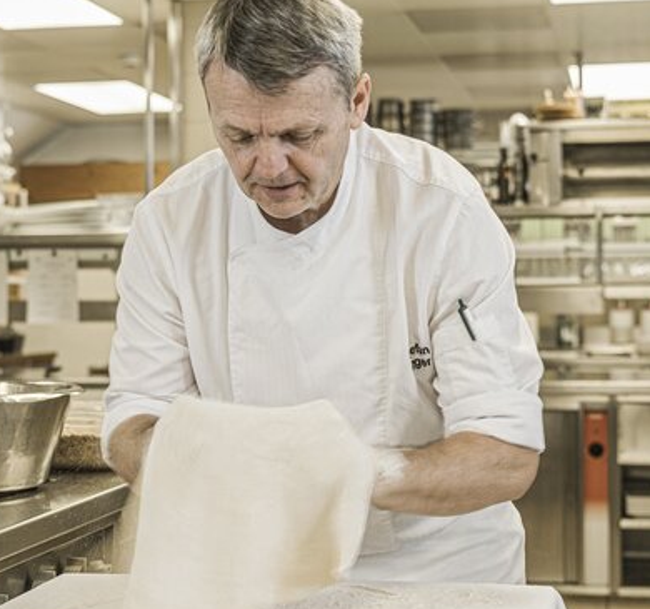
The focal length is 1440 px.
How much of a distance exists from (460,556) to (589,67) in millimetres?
6798

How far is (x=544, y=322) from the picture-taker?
6.99m

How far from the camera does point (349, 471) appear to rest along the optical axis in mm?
1611

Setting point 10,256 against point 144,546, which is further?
point 10,256

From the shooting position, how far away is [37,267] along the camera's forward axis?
4926mm

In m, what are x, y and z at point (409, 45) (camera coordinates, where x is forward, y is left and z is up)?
(7.87, -0.46, 1.40)

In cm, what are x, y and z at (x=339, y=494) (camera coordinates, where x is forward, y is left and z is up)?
(161, -2, -21)

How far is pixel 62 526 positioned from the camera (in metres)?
2.39

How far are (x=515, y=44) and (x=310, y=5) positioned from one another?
6231 mm

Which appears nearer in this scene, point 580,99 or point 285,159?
point 285,159

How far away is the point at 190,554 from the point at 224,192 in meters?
0.61

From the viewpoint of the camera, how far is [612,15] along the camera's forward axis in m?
6.96

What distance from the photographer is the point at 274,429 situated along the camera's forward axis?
1.62 m

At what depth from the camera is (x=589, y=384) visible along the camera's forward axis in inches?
232

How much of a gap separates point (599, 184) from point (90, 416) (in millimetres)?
3832

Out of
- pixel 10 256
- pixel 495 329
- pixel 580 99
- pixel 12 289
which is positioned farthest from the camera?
pixel 12 289

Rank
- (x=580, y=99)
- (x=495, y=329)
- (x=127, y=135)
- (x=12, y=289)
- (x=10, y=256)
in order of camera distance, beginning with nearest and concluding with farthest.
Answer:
(x=495, y=329)
(x=10, y=256)
(x=580, y=99)
(x=12, y=289)
(x=127, y=135)

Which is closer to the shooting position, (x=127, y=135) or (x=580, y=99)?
(x=580, y=99)

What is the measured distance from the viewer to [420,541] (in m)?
2.01

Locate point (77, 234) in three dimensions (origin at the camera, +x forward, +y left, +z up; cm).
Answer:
(492, 85, 24)

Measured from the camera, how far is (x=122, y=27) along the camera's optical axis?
7343 millimetres

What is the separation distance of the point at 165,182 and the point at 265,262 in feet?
0.83

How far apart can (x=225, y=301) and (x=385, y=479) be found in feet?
1.32
